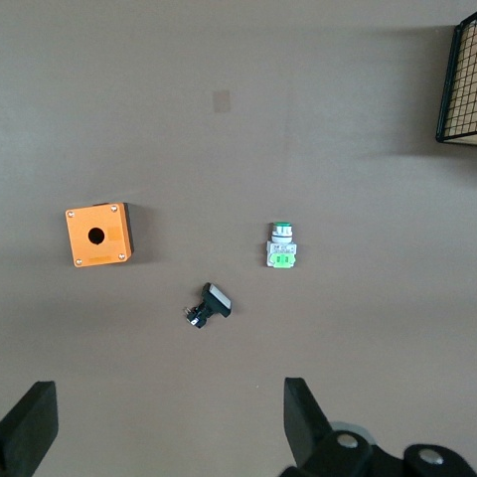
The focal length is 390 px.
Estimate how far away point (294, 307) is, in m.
0.58
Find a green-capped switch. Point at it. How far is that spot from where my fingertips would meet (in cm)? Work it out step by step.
Where the fingertips would meet: pixel (172, 388), depth ≈ 16.4 cm
Green-capped switch: pixel (280, 247), depth ≈ 54.2 cm
Forward = object depth - fingertip depth = 54.2 - 16.4 = 37.8 cm
Right of the fingertips ≈ 12.8 cm
Down from the fingertips ≈ -5.5 cm
Distance = √(forward² + right² + down²) = √(37.8² + 12.8² + (-5.5)²) = 40.3 cm
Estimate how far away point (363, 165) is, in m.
0.55
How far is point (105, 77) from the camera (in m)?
0.53
